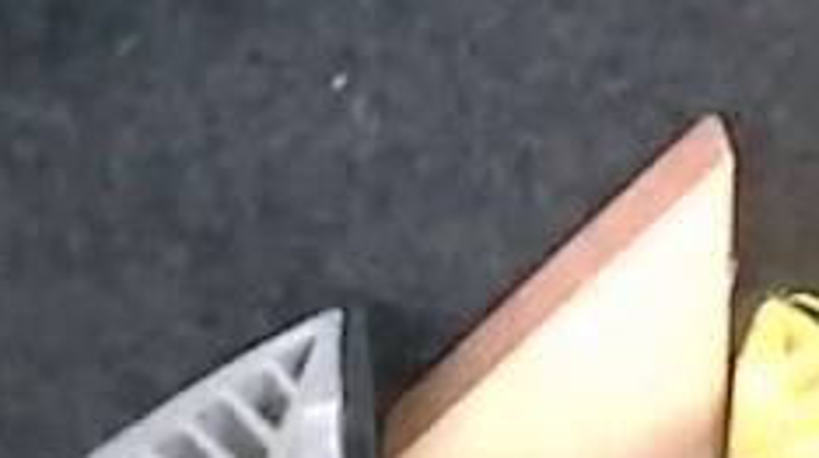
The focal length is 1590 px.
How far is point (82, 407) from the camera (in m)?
0.119
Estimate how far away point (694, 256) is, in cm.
11.0
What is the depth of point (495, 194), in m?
0.111
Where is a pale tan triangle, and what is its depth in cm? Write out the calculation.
Position in the image: (561, 438)
Opposite edges: (409, 394), (727, 406)
Apparent size = sqrt((727 - 409)^2 + (406 - 394)^2) = 318 px
Physical size: about 2.3 cm
Distance = focal length * physical size / apparent size = 1590 * 2.3 / 318 = 11.5 cm
